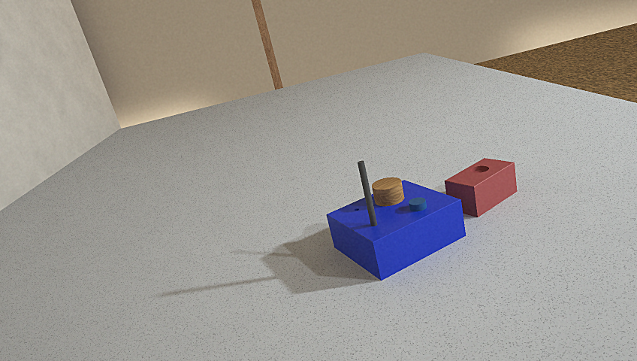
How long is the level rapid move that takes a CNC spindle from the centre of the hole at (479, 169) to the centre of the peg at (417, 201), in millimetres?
~98 mm
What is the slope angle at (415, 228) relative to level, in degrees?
~90°
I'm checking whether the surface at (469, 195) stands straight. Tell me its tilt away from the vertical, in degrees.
~0°
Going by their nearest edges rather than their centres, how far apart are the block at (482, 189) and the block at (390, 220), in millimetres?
~26 mm
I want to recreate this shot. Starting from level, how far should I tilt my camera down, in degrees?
~20°
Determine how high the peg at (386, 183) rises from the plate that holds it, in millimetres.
~17 mm
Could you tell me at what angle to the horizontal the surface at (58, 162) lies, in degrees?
~90°
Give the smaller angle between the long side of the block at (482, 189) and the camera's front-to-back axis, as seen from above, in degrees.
~60°
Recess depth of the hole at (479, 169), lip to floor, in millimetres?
~4 mm
